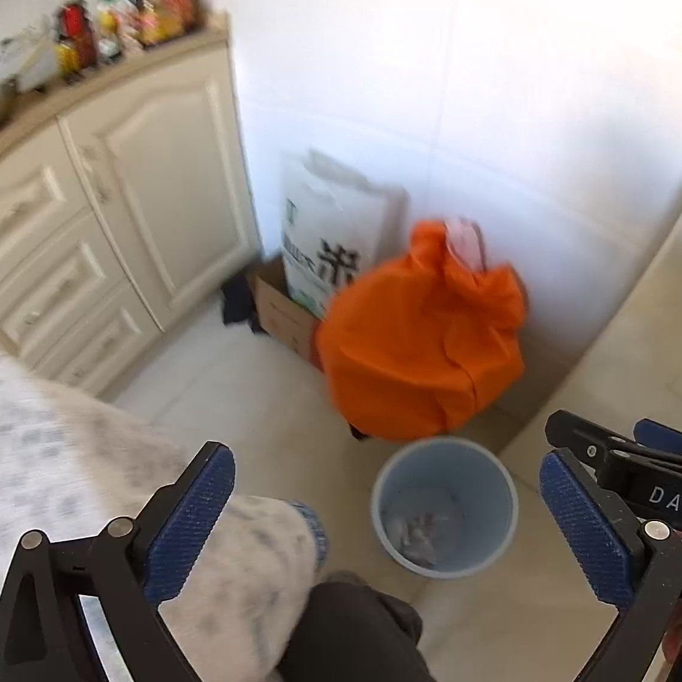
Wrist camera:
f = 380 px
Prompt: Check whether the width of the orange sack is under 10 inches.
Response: no

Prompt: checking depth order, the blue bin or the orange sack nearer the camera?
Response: the orange sack

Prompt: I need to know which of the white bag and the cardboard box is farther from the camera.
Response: the cardboard box

